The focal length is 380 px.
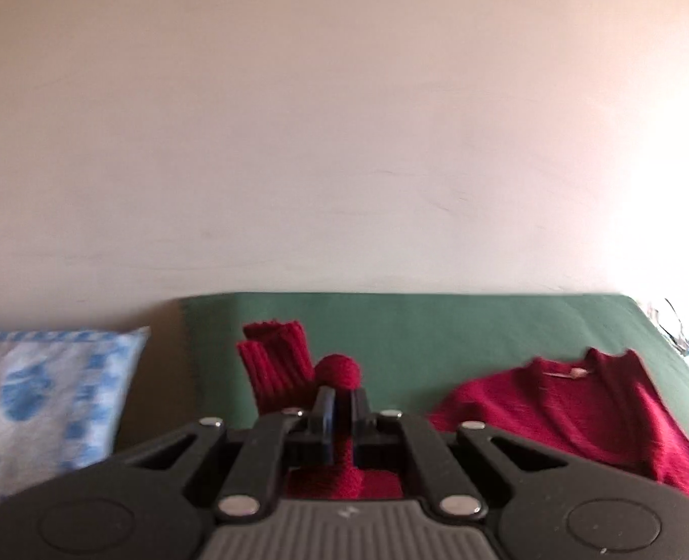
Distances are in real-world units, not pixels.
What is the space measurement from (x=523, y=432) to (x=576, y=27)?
503 millimetres

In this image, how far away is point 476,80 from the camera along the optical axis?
0.376m

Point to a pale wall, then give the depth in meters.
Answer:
(339, 144), 0.396 meters

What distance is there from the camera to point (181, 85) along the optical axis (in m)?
0.324

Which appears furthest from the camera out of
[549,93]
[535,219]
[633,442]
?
[535,219]

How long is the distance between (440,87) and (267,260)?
290 mm

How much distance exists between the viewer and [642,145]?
452 mm

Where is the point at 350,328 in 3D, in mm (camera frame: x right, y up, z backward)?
(7, -56, -439)

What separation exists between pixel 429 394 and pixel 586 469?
0.314 m

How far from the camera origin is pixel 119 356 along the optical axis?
1.170ft

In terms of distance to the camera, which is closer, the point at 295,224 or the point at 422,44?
the point at 422,44

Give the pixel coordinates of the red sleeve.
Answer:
(284, 366)

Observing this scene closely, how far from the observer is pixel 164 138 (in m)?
0.349

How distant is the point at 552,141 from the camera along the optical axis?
0.435m

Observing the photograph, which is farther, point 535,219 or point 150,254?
point 535,219

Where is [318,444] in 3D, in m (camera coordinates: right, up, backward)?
(-0.007, -0.043, -0.092)

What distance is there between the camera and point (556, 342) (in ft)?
1.547

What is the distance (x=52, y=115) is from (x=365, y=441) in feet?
1.471

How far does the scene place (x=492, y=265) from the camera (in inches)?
20.85
